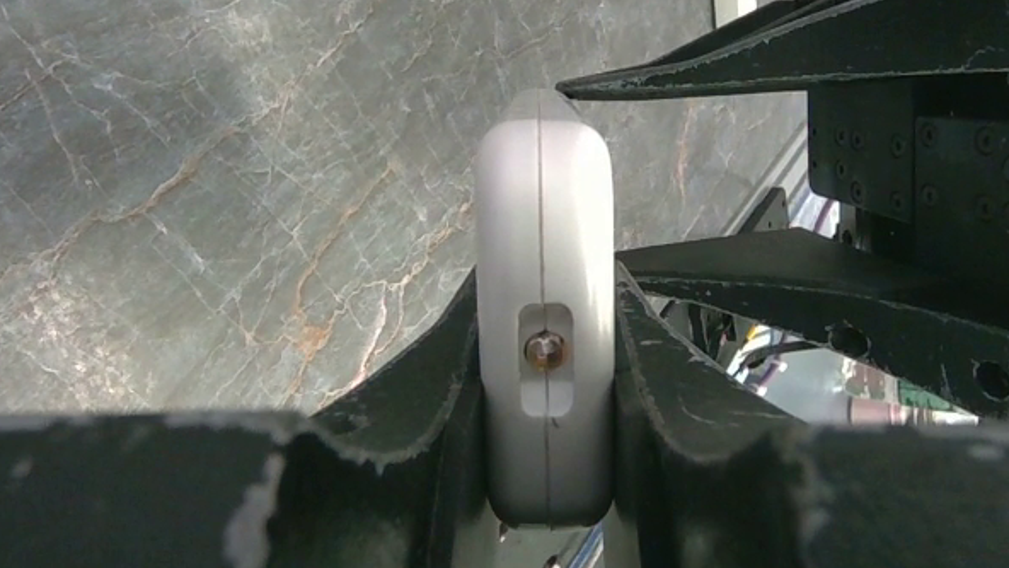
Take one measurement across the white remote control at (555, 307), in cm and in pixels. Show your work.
Real span ≈ 1.6 cm
Edges: (478, 309), (613, 307)
Apparent span = √((613 − 478)² + (309 − 307)²) = 135 px
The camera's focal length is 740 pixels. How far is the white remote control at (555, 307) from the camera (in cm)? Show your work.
Depth = focal length × real span / apparent span = 740 × 1.6 / 135 = 8.8 cm
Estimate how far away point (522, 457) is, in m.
0.090
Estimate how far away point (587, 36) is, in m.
0.388
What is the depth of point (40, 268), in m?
0.179
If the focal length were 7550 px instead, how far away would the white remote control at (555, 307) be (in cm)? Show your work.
Depth = focal length × real span / apparent span = 7550 × 1.6 / 135 = 89.5 cm
